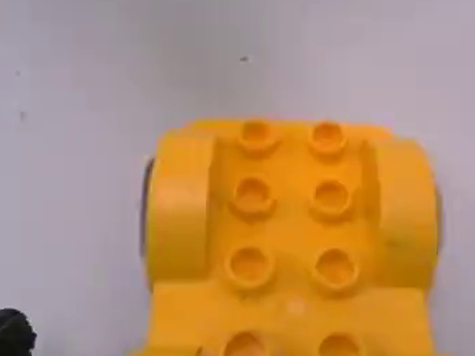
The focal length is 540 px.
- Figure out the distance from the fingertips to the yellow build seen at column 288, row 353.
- 0.005 m in a straight line.
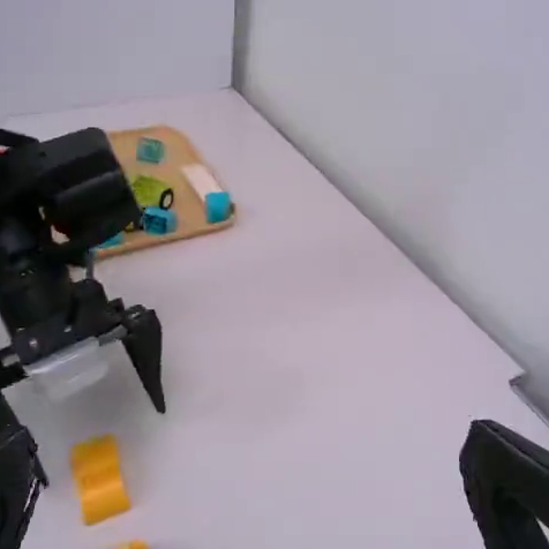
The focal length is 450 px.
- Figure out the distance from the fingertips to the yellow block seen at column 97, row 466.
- 0.283 m in a straight line.
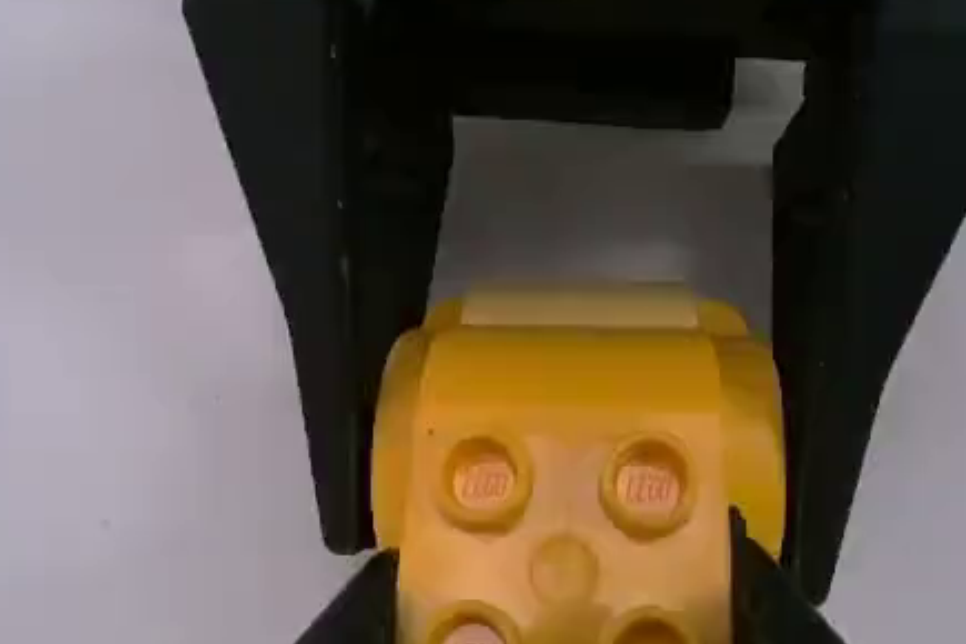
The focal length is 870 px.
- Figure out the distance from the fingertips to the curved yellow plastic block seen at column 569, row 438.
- 0.019 m in a straight line.
